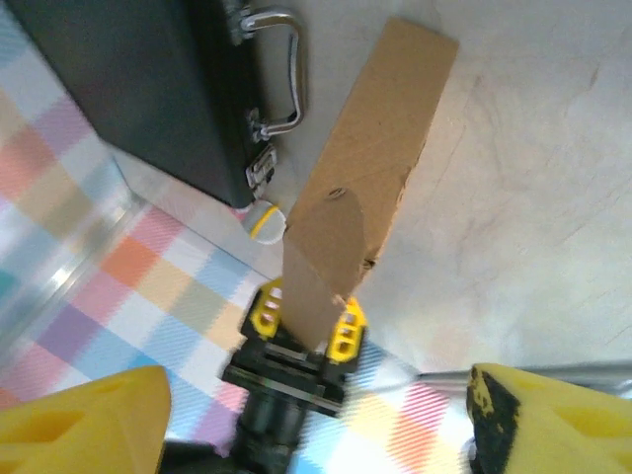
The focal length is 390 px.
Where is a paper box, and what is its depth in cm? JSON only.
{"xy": [346, 207], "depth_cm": 17.2}
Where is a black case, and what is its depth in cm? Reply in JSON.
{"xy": [156, 73], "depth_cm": 26.5}
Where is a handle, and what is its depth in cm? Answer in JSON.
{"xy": [269, 17], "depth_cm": 23.4}
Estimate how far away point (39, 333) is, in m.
0.736
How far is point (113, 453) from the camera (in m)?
0.072
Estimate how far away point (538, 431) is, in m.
0.067
